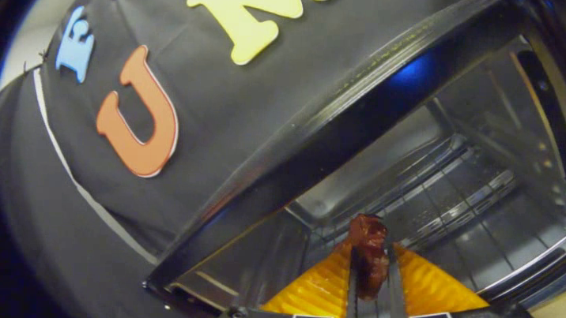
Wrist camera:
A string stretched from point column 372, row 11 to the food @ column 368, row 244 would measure 18 inches.
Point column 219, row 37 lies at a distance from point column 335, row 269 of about 21 inches.
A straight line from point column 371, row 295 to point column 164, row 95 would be 24 inches long.
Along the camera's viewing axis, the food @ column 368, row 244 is 5 inches out.
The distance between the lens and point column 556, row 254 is 3 inches.
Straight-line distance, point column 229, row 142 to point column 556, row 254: 22 inches.
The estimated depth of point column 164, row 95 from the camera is 22 inches.
